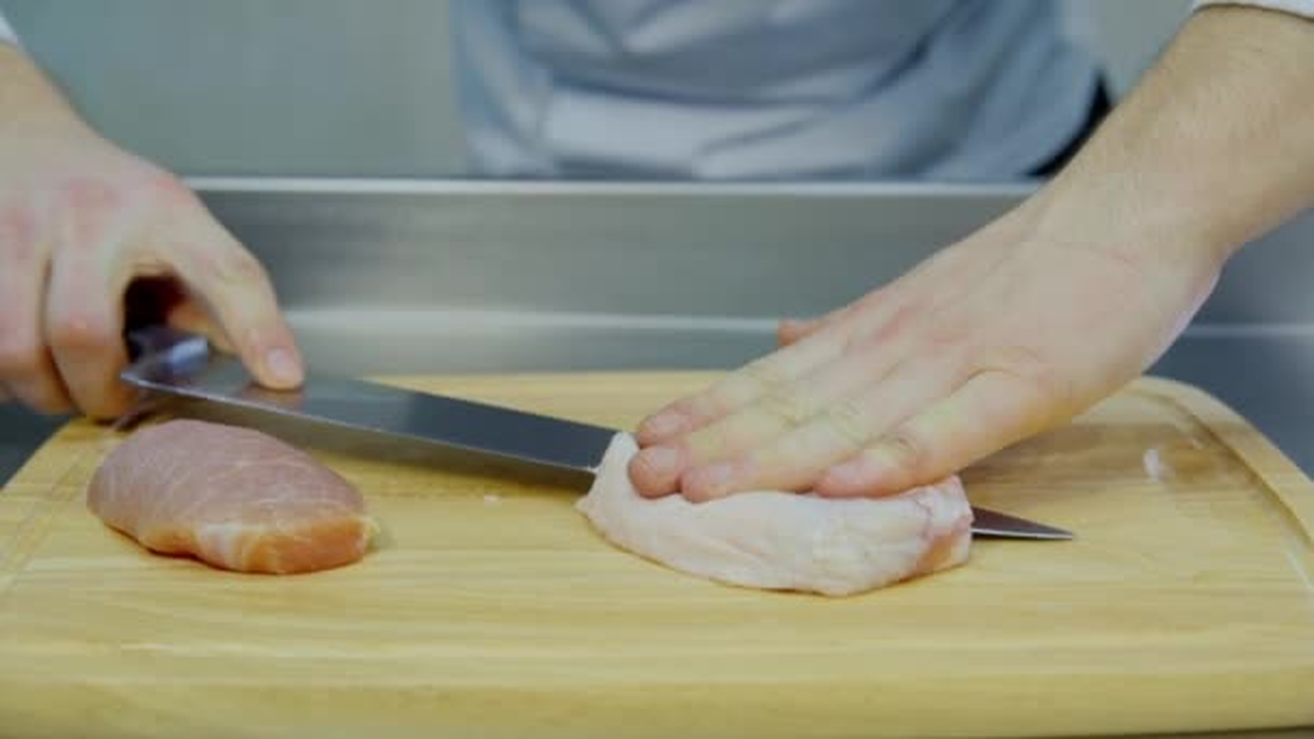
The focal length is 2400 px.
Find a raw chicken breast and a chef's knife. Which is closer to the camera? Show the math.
Raw chicken breast: at (785, 534), depth ≈ 61.7 cm
Chef's knife: at (407, 411), depth ≈ 71.1 cm
Depths: 61.7 < 71.1
Answer: raw chicken breast
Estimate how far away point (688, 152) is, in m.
0.914
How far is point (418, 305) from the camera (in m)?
0.853
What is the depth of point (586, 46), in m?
0.908
